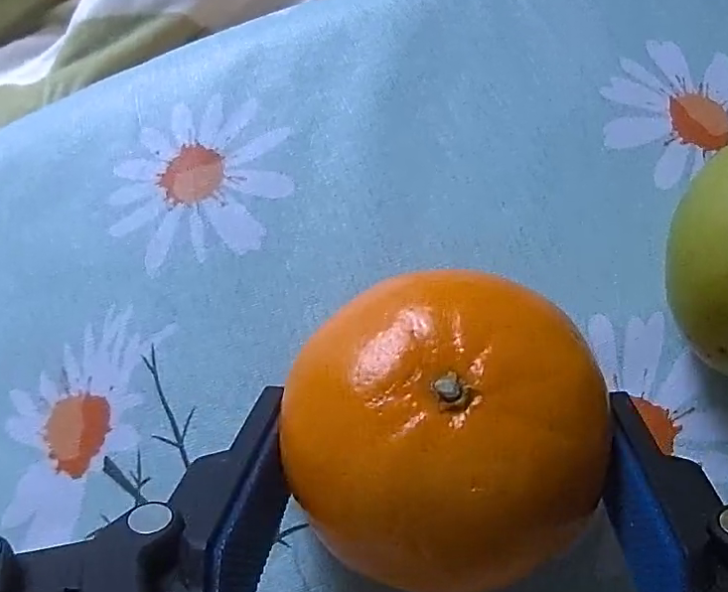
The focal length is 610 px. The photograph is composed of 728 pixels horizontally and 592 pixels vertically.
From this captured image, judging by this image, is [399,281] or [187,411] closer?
[399,281]

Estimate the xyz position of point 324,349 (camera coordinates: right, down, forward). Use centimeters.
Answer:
(-0.6, 0.8, 9.8)

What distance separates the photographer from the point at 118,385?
143mm

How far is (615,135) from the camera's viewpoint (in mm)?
156

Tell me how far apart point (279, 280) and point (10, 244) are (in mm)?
88

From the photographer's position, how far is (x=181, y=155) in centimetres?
16.6

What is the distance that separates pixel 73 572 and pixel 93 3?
403 millimetres

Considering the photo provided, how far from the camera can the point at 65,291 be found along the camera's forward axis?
154 millimetres

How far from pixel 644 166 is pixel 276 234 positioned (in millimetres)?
100

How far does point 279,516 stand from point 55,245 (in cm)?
10.6

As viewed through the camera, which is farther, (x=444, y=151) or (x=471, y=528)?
(x=444, y=151)

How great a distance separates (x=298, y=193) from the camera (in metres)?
0.16

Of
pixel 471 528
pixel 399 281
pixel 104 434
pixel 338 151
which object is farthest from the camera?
pixel 338 151

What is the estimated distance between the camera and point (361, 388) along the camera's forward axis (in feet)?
0.29

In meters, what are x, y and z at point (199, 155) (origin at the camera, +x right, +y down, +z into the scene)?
(-0.047, -0.038, 0.165)

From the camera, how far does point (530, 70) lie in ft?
0.55

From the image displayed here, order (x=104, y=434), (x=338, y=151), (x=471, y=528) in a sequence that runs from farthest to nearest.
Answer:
(x=338, y=151) → (x=104, y=434) → (x=471, y=528)

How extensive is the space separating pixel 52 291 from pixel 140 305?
3.0 cm

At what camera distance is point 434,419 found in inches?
3.34

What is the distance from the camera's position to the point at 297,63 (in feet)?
0.57

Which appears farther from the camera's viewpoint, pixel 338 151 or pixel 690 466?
pixel 338 151

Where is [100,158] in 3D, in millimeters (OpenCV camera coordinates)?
(-80, -39, 169)

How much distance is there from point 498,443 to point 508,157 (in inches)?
3.73
